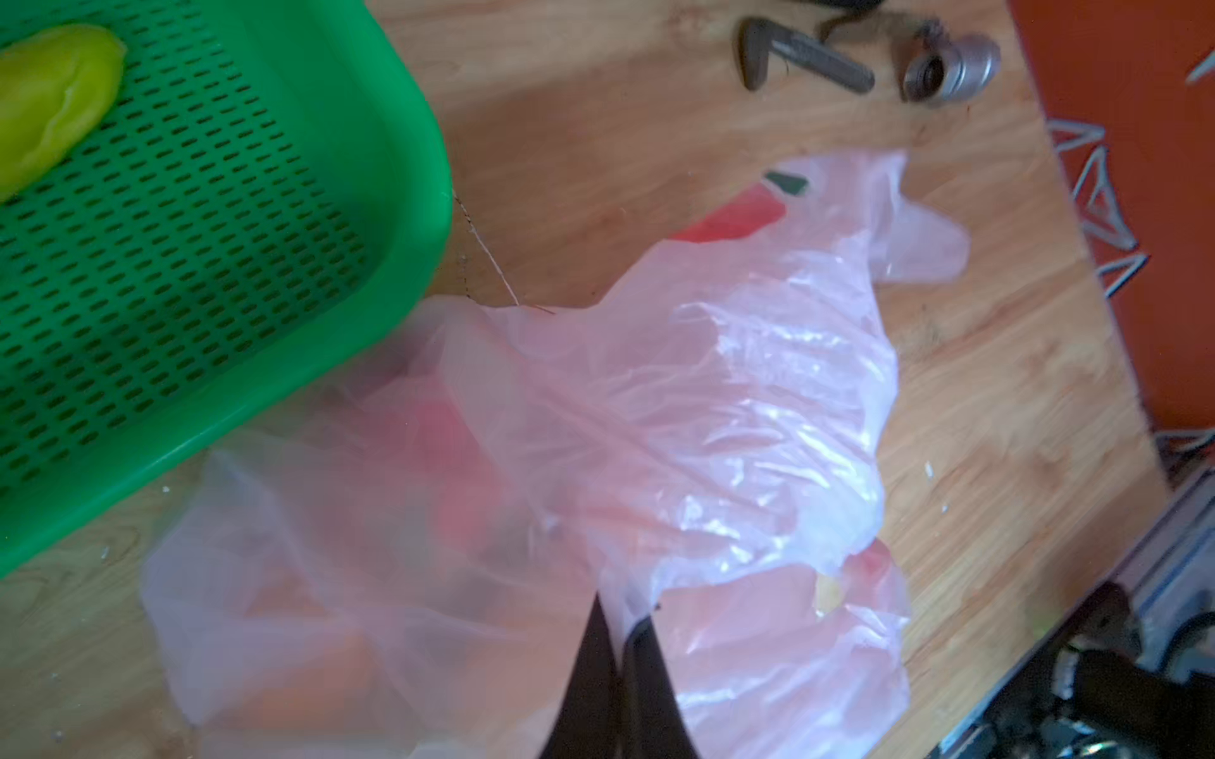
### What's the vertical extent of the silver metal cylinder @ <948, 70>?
44 millimeters

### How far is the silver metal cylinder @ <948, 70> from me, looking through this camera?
333 millimeters

